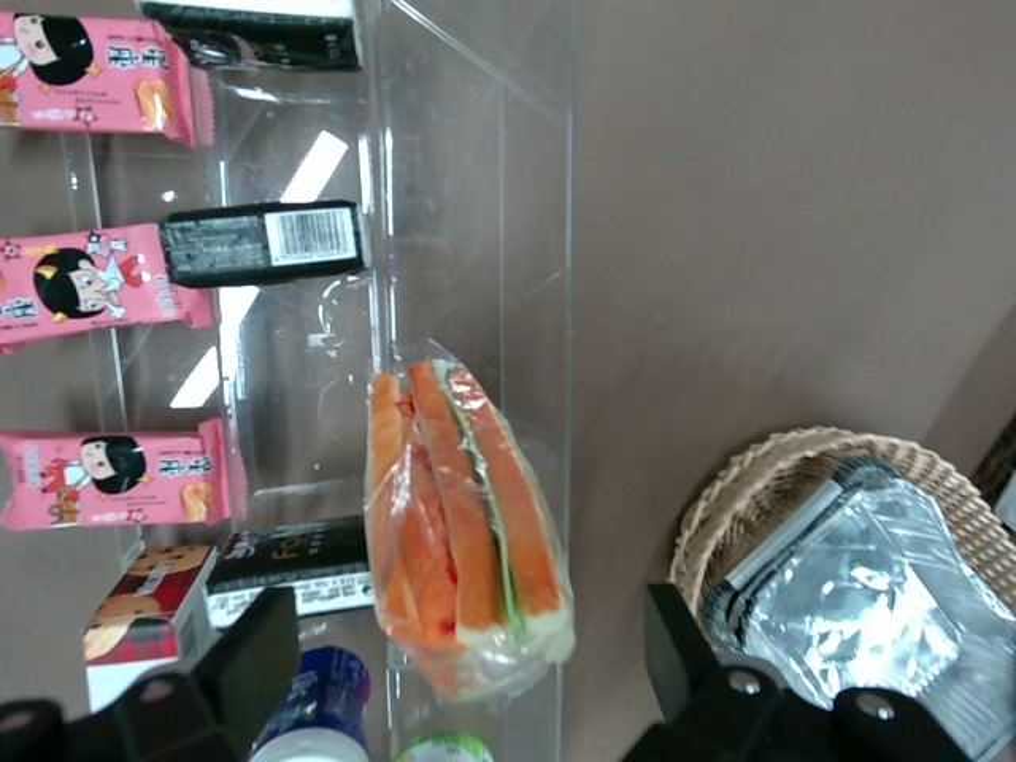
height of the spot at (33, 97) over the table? 65 mm
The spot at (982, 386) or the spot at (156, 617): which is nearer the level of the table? The spot at (982, 386)
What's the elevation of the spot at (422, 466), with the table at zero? 209 mm
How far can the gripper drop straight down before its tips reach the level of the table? 253 mm
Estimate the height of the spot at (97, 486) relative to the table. 66 mm
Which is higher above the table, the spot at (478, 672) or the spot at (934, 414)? The spot at (478, 672)
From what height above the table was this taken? 394 mm
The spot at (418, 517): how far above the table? 226 mm
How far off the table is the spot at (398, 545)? 230 mm
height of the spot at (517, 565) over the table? 249 mm
